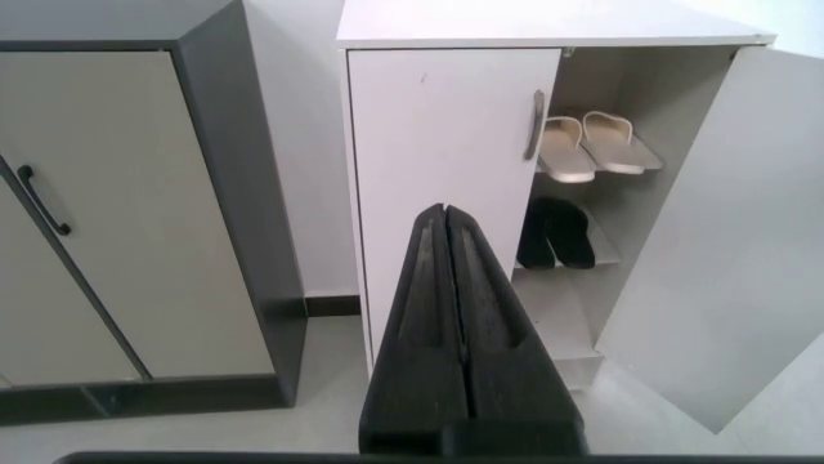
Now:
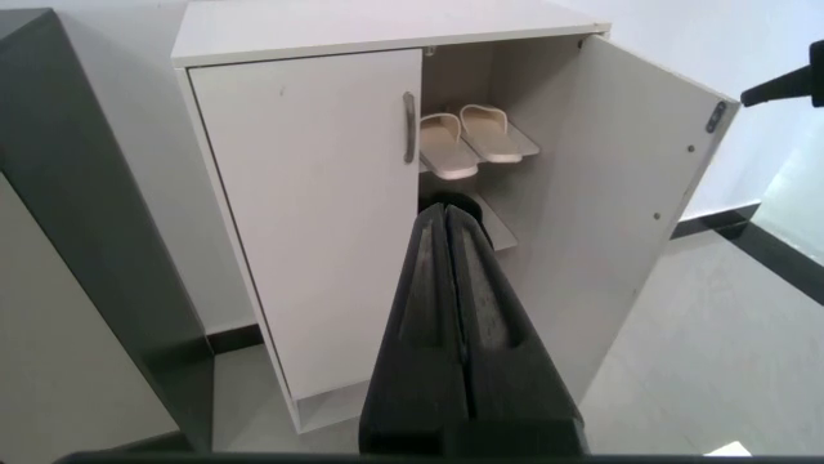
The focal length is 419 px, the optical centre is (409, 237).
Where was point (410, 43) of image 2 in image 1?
[550, 42]
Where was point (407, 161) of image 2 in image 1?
[526, 159]
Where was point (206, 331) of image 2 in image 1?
[305, 294]
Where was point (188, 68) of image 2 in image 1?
[348, 50]
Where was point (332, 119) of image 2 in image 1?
[464, 109]
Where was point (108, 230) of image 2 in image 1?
[251, 187]
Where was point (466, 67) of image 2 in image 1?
[595, 74]
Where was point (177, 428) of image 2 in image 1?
[273, 371]
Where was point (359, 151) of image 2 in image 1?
[483, 143]
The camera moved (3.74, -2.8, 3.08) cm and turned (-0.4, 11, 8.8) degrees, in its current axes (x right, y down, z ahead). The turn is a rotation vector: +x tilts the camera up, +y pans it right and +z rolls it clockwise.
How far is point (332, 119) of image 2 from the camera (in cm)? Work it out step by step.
Same point in image 1: (464, 109)
Lens distortion: small
With the camera's turn undone = (464, 109) rotated by (0.4, -11, -8.8) degrees = (363, 105)
Shift in x = 363 - 332 = 31 px
Pixels from centre = 363 - 409 = -46 px
Depth = (focal length · move right - pixels from centre · move ahead) / shift = (419 · 3.74 - (-46) · 3.08) / 31 = (1567.06 - (-141.68)) / 31 = 1708.74 / 31 = 55.1 cm
